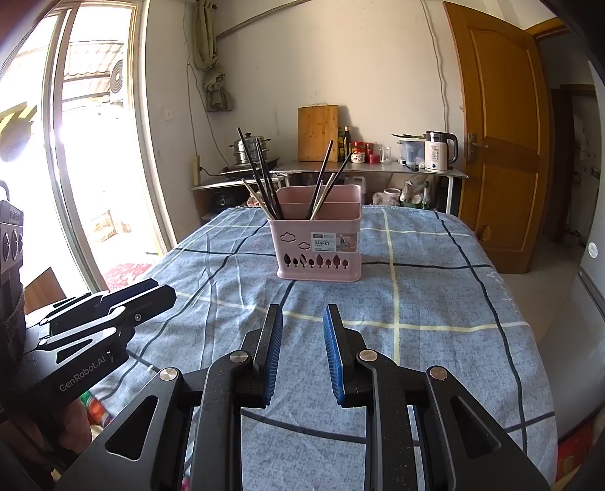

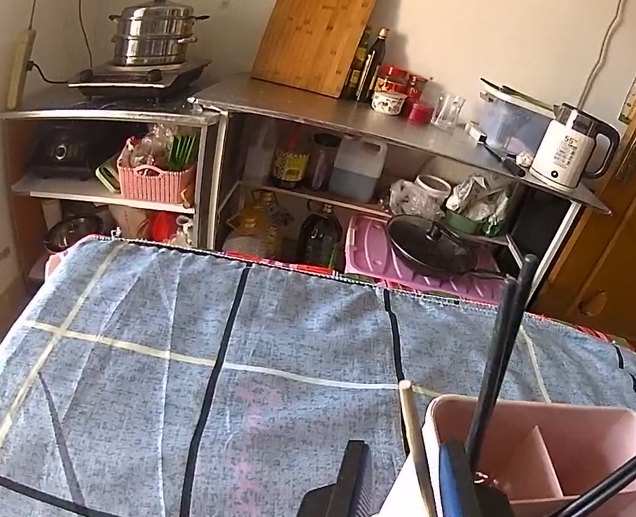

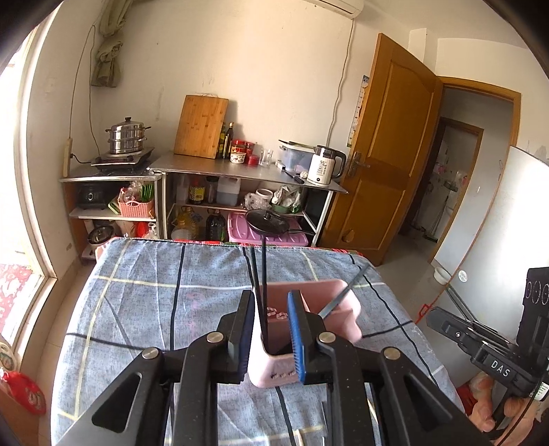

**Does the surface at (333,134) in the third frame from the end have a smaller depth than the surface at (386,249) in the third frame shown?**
yes

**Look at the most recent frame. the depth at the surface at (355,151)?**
around 132.0 cm

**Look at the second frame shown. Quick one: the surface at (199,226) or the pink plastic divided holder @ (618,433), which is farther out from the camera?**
the surface at (199,226)

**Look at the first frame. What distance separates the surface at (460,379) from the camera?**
around 18.6 cm

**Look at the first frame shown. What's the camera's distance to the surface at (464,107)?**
around 91.6 cm

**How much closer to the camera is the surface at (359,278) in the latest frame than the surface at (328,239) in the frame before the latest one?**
99.6 cm

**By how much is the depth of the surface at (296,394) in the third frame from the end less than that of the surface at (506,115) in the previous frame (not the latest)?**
98.6 cm

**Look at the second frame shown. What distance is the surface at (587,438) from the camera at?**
around 20.1 cm

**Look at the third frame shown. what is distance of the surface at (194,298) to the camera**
around 38.0 cm

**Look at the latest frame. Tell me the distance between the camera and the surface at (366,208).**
around 157.3 cm

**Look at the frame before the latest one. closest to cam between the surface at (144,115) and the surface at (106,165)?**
the surface at (144,115)

